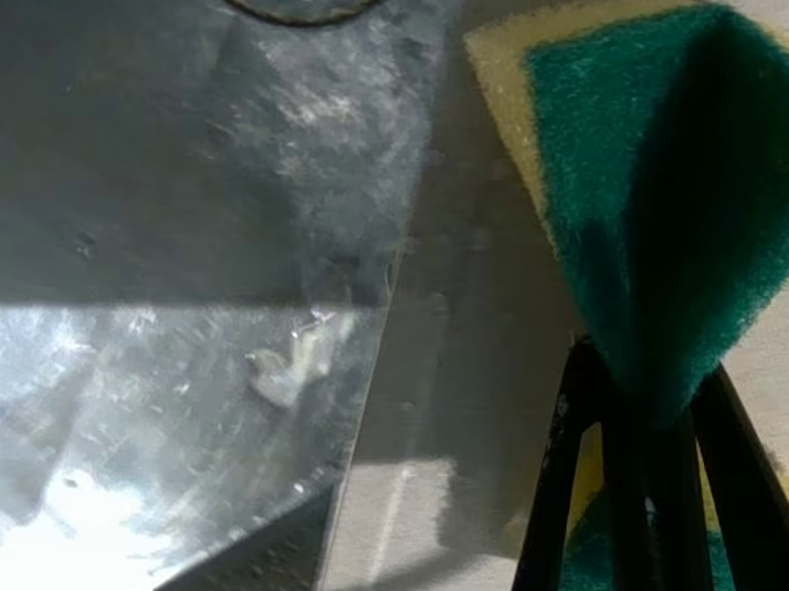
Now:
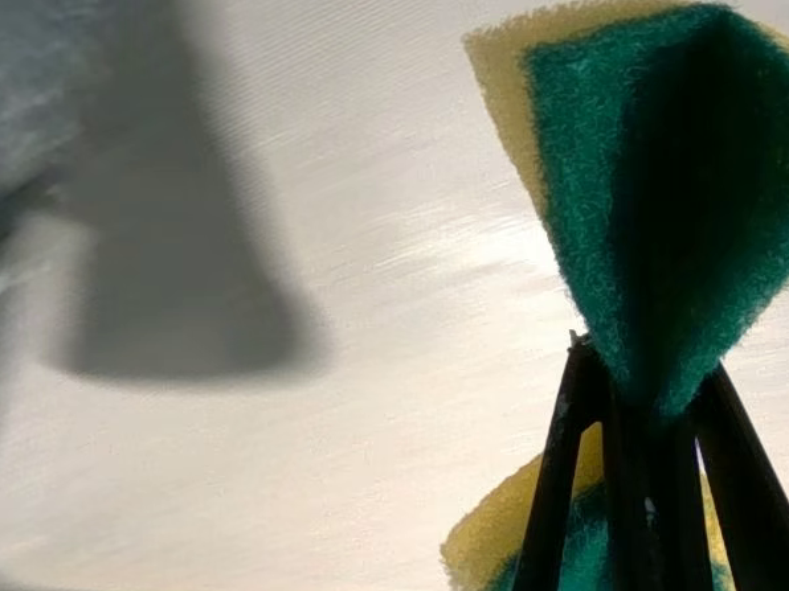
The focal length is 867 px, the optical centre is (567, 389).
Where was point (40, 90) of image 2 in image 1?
[338, 148]
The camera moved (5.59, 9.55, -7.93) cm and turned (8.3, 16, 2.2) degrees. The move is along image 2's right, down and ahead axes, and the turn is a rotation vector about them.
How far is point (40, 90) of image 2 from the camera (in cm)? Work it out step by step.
In image 1: (338, 148)
Lens distortion: small
With the camera's turn undone = (338, 148) rotated by (-8.3, -16, -2.2) degrees = (54, 273)
Parallax in y = 273 - 90 = 183 px
Pixels from centre = 273 - 389 = -116 px
Depth = (focal length * move down - pixels from centre * move ahead) / parallax = (867 * 9.55 - (-116) * (-7.93)) / 183 = (8279.85 - 919.88) / 183 = 7359.97 / 183 = 40.2 cm
